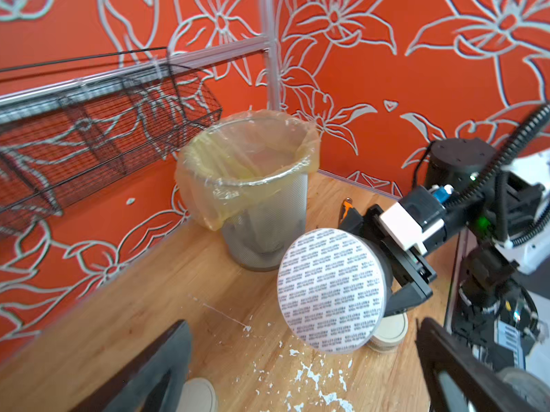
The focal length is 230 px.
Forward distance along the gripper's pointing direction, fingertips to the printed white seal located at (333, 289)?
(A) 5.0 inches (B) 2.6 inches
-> (B) 2.6 inches
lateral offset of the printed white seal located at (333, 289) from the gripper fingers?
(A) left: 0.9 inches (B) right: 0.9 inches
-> (B) right: 0.9 inches
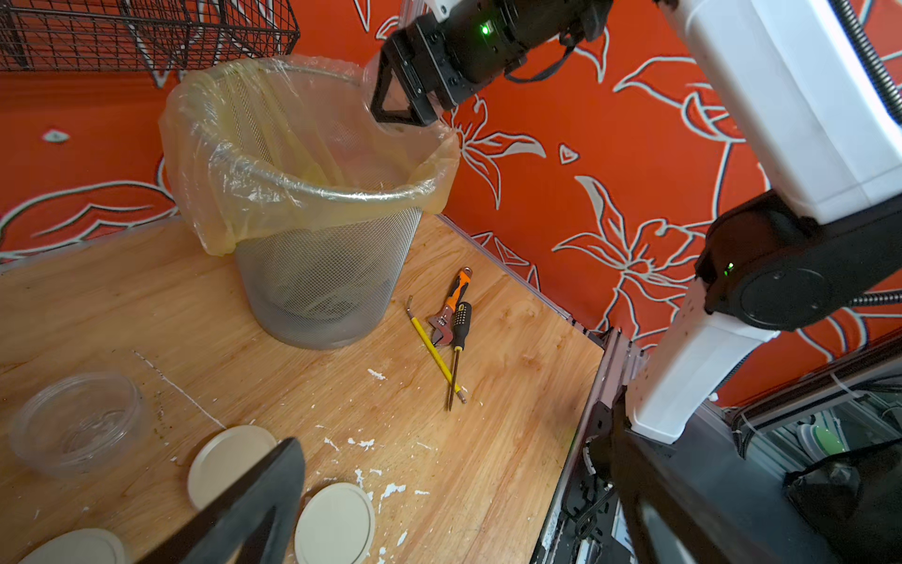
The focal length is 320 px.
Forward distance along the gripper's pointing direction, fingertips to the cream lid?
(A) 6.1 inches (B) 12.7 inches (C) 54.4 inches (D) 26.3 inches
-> (A) 6.1 inches
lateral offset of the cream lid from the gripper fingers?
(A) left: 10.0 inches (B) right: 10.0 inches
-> (A) left: 10.0 inches
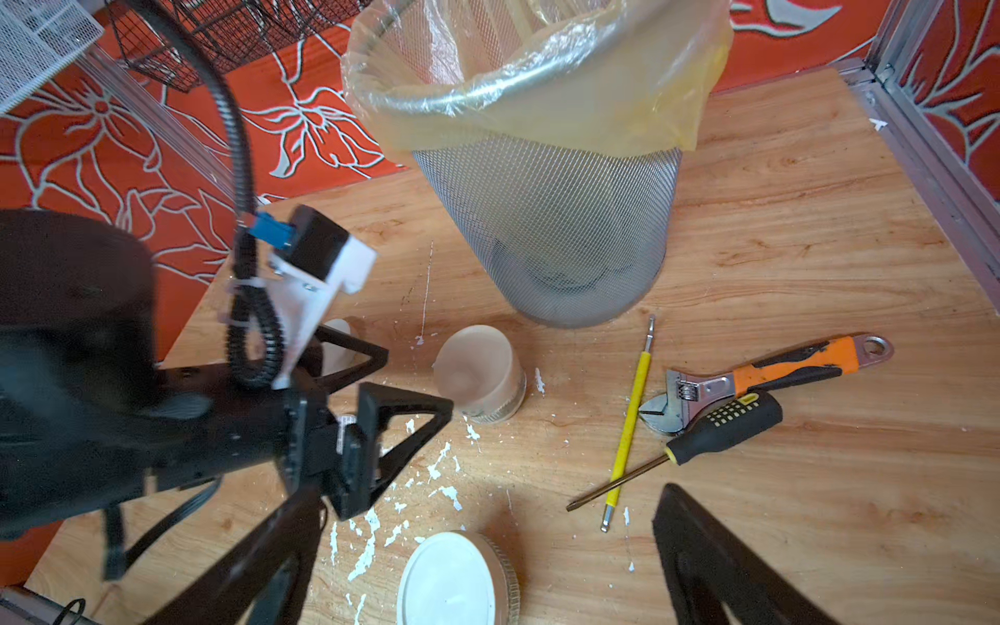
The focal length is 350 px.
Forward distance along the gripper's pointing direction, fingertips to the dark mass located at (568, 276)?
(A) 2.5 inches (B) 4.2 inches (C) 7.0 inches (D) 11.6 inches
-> (D) 11.6 inches
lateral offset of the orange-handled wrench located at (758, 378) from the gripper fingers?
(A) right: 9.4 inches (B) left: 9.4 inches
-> (A) right: 9.4 inches
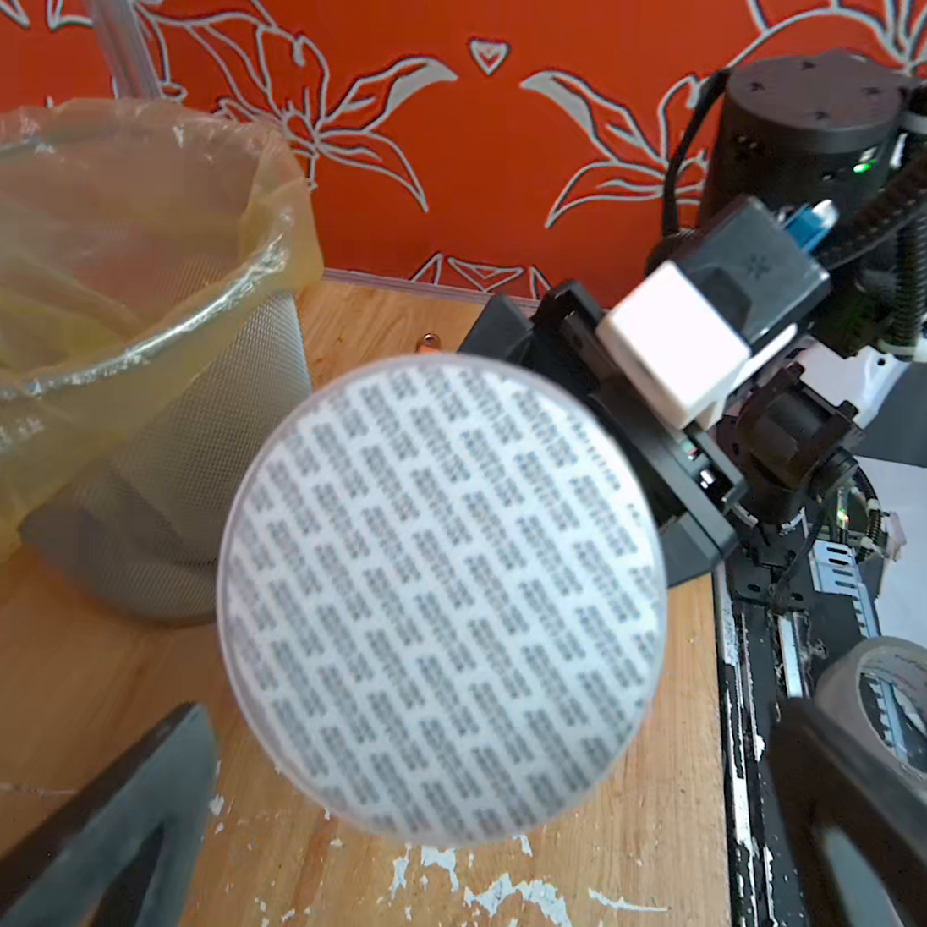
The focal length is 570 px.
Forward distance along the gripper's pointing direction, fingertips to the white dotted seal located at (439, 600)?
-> 1.0 inches.
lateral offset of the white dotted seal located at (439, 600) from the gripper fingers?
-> Left: 0.4 inches.
